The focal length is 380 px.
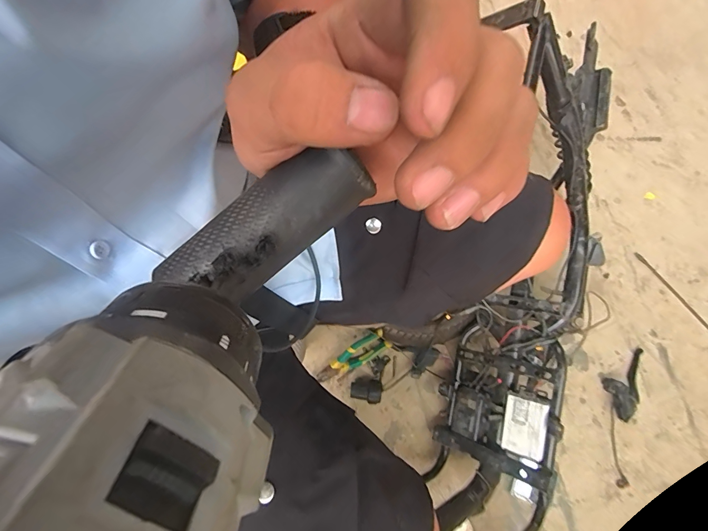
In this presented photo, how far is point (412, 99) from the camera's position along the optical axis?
9.1 centimetres

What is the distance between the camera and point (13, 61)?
121mm

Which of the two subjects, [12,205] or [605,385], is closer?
[12,205]

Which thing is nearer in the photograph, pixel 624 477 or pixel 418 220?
pixel 418 220

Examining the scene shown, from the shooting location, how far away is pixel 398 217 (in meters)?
0.382

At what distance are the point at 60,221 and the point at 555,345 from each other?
0.763 meters

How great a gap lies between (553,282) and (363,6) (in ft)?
2.388

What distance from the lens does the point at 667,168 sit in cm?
102.1

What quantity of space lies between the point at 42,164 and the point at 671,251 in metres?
1.222

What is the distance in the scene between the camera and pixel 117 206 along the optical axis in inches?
8.19

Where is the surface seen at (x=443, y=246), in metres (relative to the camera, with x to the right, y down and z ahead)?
(0.089, -0.019, 0.376)

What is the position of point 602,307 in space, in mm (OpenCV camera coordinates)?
(549, 94, 835)

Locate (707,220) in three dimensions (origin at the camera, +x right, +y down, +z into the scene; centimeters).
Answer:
(91.5, -11.5, 97.9)

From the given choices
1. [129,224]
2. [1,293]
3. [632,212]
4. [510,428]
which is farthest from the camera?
[632,212]

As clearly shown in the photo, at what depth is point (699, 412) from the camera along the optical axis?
84.1cm

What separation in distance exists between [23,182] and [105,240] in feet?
0.195

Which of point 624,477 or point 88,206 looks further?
point 624,477

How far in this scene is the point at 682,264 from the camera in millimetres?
940

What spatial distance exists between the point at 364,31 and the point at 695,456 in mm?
1118

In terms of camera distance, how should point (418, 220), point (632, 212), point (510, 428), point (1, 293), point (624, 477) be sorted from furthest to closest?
point (632, 212) → point (624, 477) → point (510, 428) → point (418, 220) → point (1, 293)

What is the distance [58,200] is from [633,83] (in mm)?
1423

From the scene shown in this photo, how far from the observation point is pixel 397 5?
0.351 ft

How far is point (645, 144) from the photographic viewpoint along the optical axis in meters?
1.034
